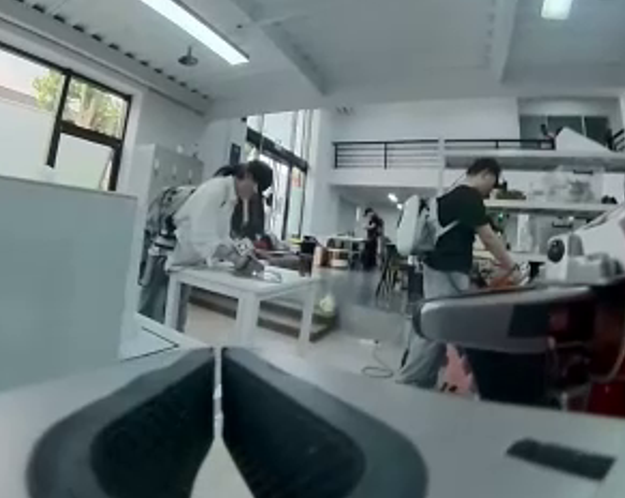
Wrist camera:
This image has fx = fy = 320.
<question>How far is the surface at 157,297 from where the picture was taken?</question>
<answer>The camera is 64.5 in from the surface at 157,297.</answer>
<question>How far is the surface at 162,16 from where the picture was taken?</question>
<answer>The camera is 90.6 in from the surface at 162,16.</answer>
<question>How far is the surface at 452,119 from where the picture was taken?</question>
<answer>The camera is 208.7 in from the surface at 452,119.</answer>
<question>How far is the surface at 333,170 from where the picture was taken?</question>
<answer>The camera is 219.7 in from the surface at 333,170.</answer>
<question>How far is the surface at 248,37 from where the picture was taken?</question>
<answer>The camera is 110.9 in from the surface at 248,37.</answer>
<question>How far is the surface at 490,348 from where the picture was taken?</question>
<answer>The camera is 7.2 in from the surface at 490,348.</answer>
